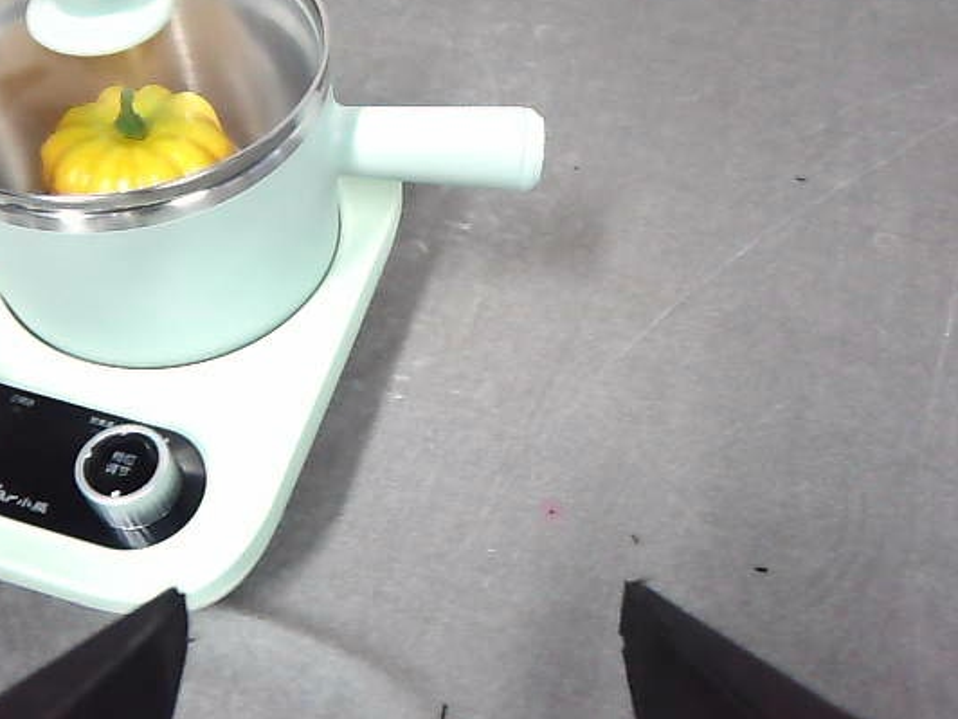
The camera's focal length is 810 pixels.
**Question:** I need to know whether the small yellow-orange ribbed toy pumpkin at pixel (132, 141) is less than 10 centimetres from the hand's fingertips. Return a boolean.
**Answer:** false

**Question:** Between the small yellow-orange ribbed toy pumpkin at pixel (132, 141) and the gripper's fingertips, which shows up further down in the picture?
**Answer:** the gripper's fingertips

